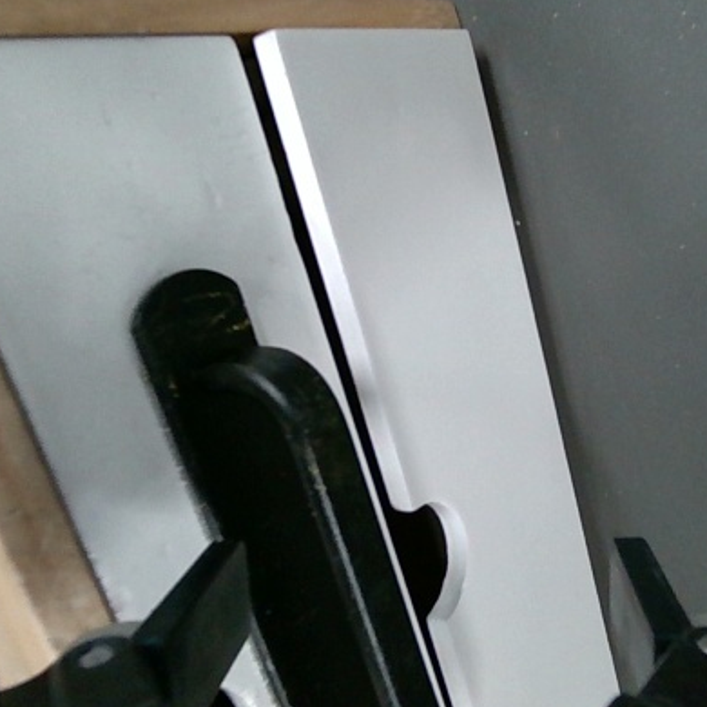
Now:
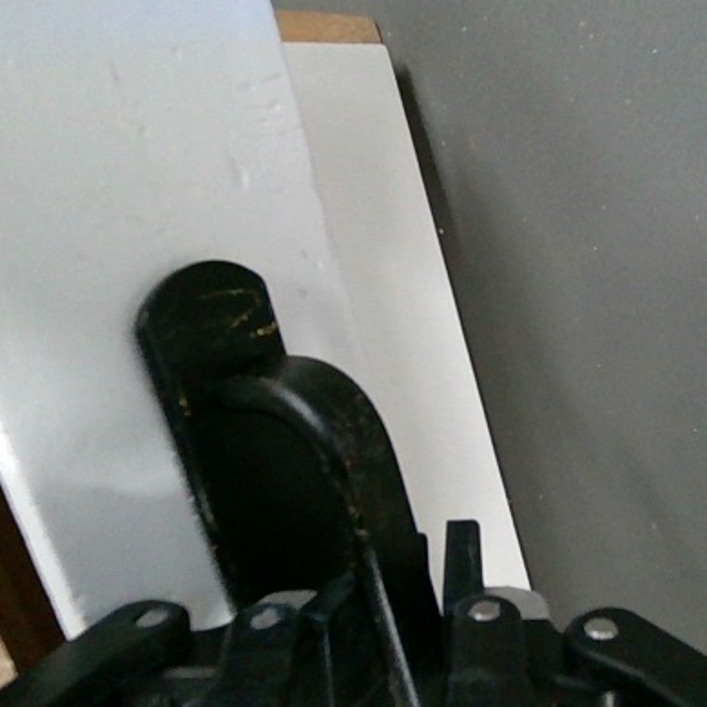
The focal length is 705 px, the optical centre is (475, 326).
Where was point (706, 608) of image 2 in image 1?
out of view
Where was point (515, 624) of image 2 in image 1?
on the gripper
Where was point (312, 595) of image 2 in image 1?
moved
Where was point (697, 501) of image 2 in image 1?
out of view
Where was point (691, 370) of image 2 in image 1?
out of view
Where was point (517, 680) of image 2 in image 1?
on the gripper
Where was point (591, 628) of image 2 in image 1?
on the gripper
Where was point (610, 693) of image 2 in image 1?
on the gripper
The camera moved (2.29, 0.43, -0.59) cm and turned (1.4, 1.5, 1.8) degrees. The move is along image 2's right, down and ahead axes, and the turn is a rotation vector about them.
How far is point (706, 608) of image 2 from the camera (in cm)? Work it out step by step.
Same point in image 1: out of view, so can't triangulate
Estimated depth ≈ 29.5 cm
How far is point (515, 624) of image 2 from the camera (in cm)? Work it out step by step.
Same point in image 1: it moves with the camera, so can't triangulate
Estimated depth ≈ 11.5 cm
